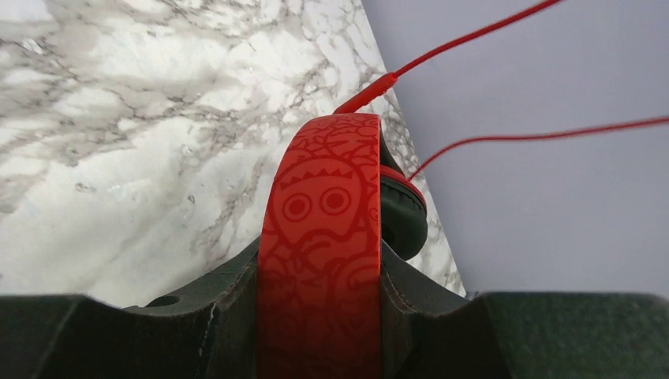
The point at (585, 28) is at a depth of 0.486 metres.
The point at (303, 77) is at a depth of 0.451 metres.
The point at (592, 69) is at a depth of 0.499 metres.
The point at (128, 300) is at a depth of 0.252 metres.
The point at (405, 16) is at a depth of 0.613 metres.
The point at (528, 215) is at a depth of 0.632 metres.
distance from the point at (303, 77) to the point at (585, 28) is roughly 0.413 metres
